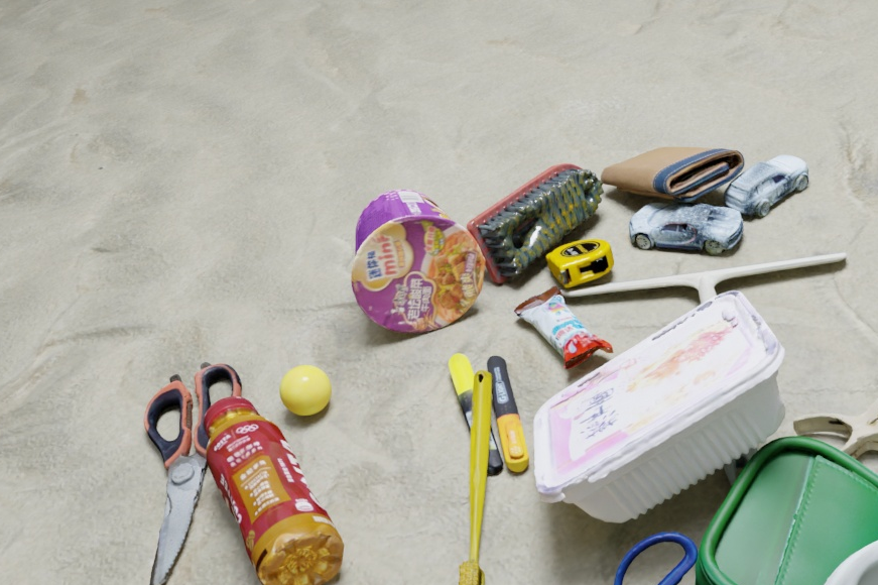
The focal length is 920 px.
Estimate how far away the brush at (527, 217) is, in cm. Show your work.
Edge pixels: (484, 255), (599, 178)
Real size across the view ≈ 12.8 cm
Apparent size = √((599 − 484)² + (255 − 178)²) = 138 px
Distance from the camera = focal length × real size / apparent size = 920 × 12.8 / 138 = 85.3 cm
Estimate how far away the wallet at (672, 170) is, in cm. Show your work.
Edge pixels: (601, 173), (740, 173)
Real size across the view ≈ 13.1 cm
Apparent size = 740 − 601 = 139 px
Distance from the camera = focal length × real size / apparent size = 920 × 13.1 / 139 = 86.7 cm
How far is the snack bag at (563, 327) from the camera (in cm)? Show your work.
Edge pixels: (515, 309), (612, 351)
Real size across the view ≈ 8.7 cm
Apparent size = √((612 − 515)² + (351 − 309)²) = 106 px
Distance from the camera = focal length × real size / apparent size = 920 × 8.7 / 106 = 75.5 cm
